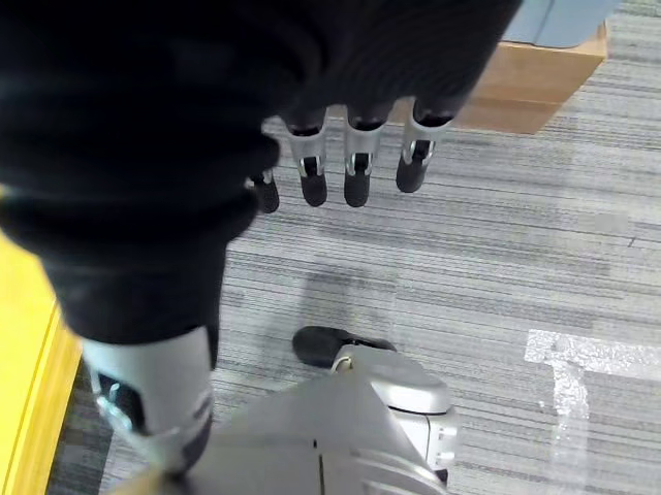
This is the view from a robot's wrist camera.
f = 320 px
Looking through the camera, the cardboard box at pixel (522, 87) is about 0.476m away.
